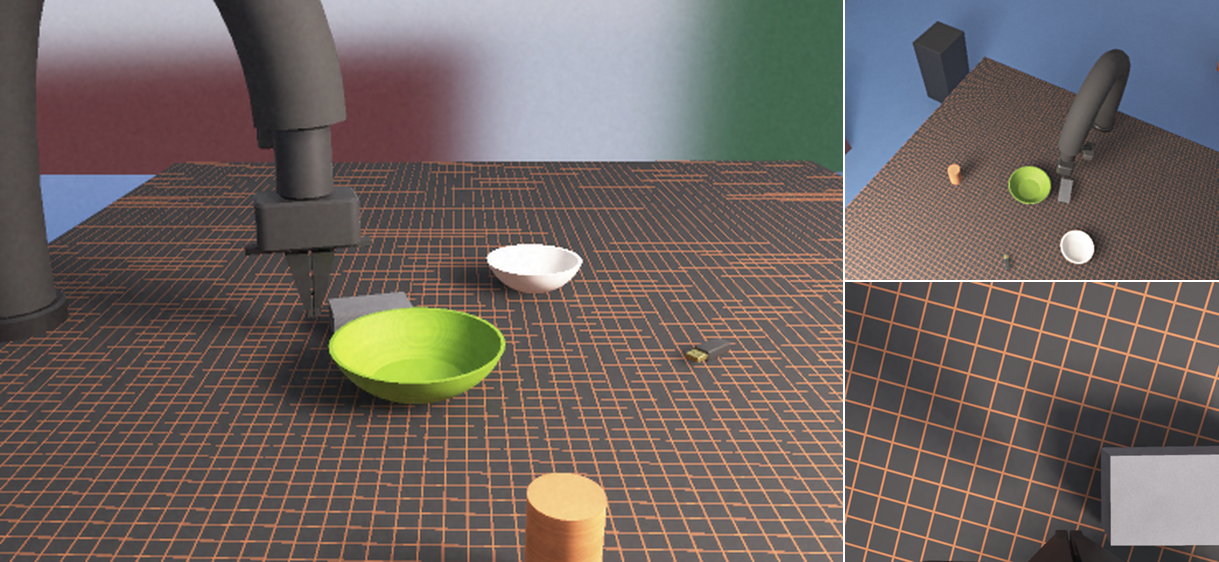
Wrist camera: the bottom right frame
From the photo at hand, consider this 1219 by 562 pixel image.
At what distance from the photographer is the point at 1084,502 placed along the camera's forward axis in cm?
15.8

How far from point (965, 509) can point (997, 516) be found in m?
0.016

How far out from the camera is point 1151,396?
0.154m

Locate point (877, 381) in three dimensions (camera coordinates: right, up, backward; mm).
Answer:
(-73, 19, -159)

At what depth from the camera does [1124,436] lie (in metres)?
0.155

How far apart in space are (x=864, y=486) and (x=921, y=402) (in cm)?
5.0

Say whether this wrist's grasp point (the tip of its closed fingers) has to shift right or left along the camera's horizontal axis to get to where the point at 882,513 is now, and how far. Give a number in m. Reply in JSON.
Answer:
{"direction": "left", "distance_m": 0.088}

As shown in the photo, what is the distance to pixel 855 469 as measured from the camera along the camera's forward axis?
0.162m

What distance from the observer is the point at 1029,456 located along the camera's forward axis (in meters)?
0.158

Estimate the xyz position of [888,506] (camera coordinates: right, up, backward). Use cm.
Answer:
(-7.0, -4.1, -16.3)

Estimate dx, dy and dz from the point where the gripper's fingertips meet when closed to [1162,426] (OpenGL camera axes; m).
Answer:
(0.045, 0.045, -0.018)

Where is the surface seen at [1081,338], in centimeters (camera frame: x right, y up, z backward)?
(2.3, 3.8, -15.3)

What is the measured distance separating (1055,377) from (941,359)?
54 mm

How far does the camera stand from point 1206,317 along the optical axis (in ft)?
0.493

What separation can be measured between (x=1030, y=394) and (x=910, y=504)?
79 mm

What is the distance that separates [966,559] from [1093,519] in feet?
0.211

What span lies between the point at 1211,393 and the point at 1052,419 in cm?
7.3

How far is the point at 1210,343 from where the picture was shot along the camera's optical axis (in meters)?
0.151

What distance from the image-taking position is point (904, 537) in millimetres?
163

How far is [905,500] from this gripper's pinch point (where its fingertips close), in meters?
0.081

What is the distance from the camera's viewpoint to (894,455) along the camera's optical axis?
16.1cm
